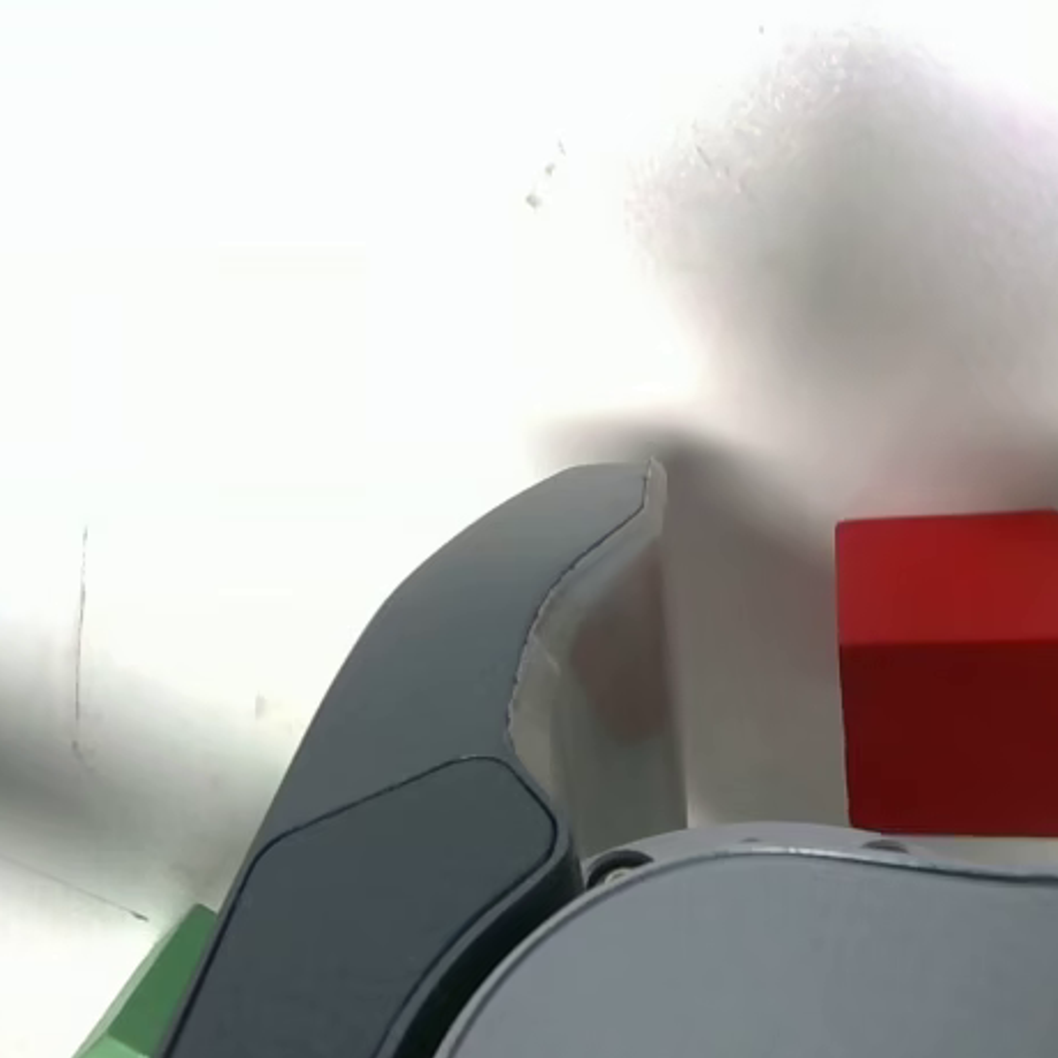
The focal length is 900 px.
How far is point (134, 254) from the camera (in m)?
0.163
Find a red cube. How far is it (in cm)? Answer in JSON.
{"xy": [978, 668], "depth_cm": 13.0}
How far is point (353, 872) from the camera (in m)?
0.068
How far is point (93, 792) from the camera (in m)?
0.241
